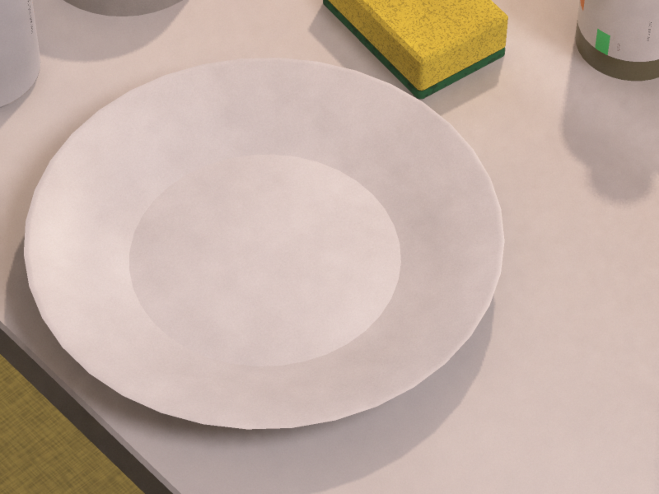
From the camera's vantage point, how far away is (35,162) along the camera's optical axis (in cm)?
119.1

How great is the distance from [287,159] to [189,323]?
0.383 feet

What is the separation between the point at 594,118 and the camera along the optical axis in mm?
1212

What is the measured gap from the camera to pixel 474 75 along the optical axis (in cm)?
123.1

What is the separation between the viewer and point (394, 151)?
118.0 centimetres

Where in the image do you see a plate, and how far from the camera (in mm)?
(264, 243), 1152 mm

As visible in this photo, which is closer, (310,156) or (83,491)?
(310,156)

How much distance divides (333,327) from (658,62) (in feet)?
0.798

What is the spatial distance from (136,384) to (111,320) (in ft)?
0.158

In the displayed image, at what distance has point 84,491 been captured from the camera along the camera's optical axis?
2.165 m

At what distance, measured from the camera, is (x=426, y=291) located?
3.696ft

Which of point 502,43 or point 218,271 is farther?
point 502,43

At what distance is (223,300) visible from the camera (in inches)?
44.45

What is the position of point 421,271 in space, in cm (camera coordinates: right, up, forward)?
(4.5, -1.2, 113.7)

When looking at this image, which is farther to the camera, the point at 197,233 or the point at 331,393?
the point at 197,233

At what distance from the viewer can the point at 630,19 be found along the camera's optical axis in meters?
1.194

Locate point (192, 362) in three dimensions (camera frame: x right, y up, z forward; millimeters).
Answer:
(-66, -56, 1102)
